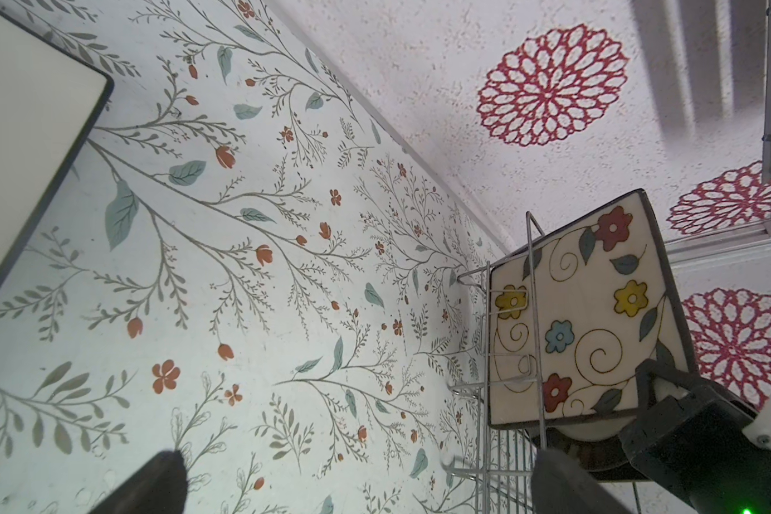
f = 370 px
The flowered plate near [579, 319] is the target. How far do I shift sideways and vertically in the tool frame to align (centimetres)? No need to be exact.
23 to the right, 14 down
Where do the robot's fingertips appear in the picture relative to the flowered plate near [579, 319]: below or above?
below
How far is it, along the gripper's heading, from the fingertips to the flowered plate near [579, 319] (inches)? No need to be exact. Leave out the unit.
10
